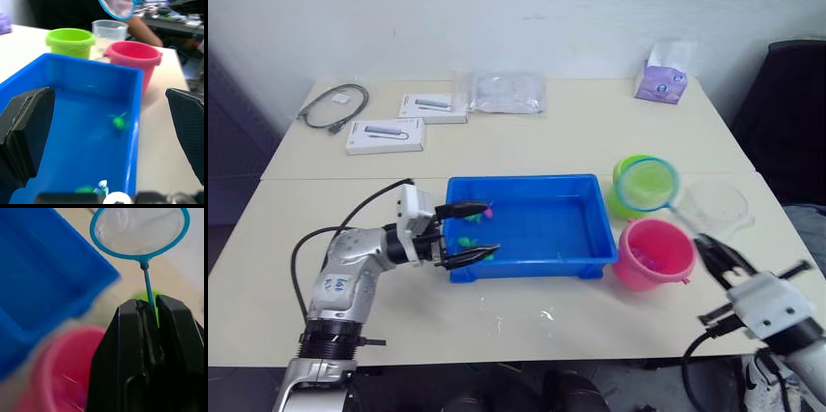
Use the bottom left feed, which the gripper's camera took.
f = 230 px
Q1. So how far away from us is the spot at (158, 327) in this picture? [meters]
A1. It's roughly 0.074 m from the lens.

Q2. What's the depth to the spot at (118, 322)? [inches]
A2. The camera is 2.8 in from the spot at (118, 322).

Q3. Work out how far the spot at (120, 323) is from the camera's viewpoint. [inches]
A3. Its depth is about 2.8 in.

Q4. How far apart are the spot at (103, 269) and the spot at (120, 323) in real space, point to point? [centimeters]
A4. About 28.3 cm.

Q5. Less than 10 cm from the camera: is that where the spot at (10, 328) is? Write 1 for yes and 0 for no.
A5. 0

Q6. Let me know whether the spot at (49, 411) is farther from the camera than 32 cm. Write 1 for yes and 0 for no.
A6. 0

